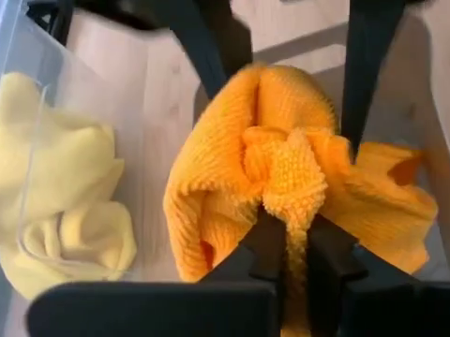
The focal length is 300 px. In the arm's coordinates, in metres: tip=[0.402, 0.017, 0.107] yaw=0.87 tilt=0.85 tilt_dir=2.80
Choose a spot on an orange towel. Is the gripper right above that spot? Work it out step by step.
Orange towel: at (264, 154)
Where the gripper would land: (340, 264)
Offset right in the picture ≈ -0.005 m
Offset up in the picture ≈ 0.023 m
Picture right, in the arm's axes = (cos(yaw), sin(yaw)) = (cos(0.87), sin(0.87)) = (0.645, 0.764)
Picture up, in the arm's axes = (-sin(yaw), cos(yaw)) = (-0.764, 0.645)
Move = offset right × picture right + offset up × picture up = -0.005 × (0.645, 0.764) + 0.023 × (-0.764, 0.645) = (-0.021, 0.011) m
Goal = tip + move = (0.402, 0.017) + (-0.021, 0.011) = (0.381, 0.028) m
Distance to move = √((-0.021)² + 0.011²) = 0.024 m
Lined up (within 0.02 m)? 0.024 ≥ 0.02, so no
